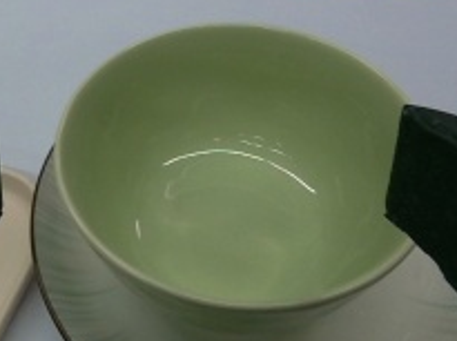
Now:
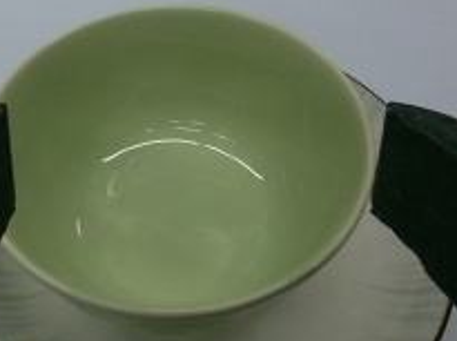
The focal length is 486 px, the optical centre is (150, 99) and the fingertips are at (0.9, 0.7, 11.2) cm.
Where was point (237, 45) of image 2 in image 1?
[295, 63]
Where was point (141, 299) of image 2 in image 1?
[197, 294]
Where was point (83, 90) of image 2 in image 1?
[145, 99]
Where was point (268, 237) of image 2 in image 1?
[323, 248]
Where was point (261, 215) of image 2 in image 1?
[314, 227]
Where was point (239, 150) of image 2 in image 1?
[292, 164]
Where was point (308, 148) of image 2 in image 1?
[365, 164]
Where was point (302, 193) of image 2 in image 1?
[358, 207]
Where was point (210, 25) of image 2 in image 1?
[270, 43]
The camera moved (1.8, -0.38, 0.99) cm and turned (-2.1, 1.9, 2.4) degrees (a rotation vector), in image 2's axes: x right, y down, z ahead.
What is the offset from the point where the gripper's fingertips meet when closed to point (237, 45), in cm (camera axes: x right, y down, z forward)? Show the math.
In image 1: (295, 63)
Lens distortion: small
Without the rotation = (295, 63) rotated by (2.1, -1.9, -2.4) degrees = (276, 40)
Shift in x = 276 - 237 = 39 px
Pixels from centre = 276 - 150 = 126 px
Depth = (focal length * move right - pixels from centre * move ahead) / shift = (486 * 1.8 - 126 * 0.99) / 39 = (874.8 - 124.74) / 39 = 750.06 / 39 = 19.2 cm
Right of the camera = (x - centre x) * depth / focal length = (237 - 150) * 19.2 / 486 = 3.4 cm
Down from the camera = (y - centre y) * depth / focal length = (45 - 99) * 19.2 / 486 = -2.1 cm
Offset = (right, down, depth) - fingertips = (3.4, -2.1, 19.2) - (0.9, 0.7, 11.2) = (2.5, -2.8, 8.0) cm
Between the fingers? no
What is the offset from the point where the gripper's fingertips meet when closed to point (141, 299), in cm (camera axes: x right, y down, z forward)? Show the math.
In image 1: (197, 294)
Lens distortion: small
Without the rotation = (197, 294) rotated by (2.1, -1.9, -2.4) degrees = (188, 271)
Shift in x = 188 - 141 = 47 px
Pixels from centre = 188 - 150 = 38 px
Depth = (focal length * move right - pixels from centre * move ahead) / shift = (486 * 1.8 - 38 * 0.99) / 47 = (874.8 - 37.62) / 47 = 837.18 / 47 = 17.8 cm
Right of the camera = (x - centre x) * depth / focal length = (141 - 150) * 17.8 / 486 = -0.3 cm
Down from the camera = (y - centre y) * depth / focal length = (299 - 99) * 17.8 / 486 = 7.3 cm
Offset = (right, down, depth) - fingertips = (-0.3, 7.3, 17.8) - (0.9, 0.7, 11.2) = (-1.2, 6.6, 6.6) cm
Between the fingers? no
